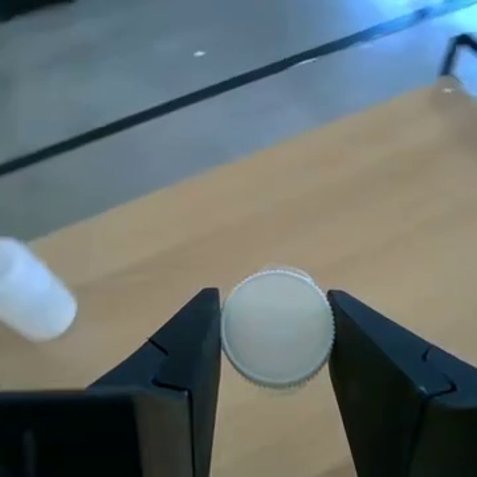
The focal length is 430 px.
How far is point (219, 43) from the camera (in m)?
2.079
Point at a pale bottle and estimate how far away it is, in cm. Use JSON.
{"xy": [276, 327], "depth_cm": 9.7}
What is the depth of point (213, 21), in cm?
218.8
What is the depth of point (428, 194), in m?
0.275
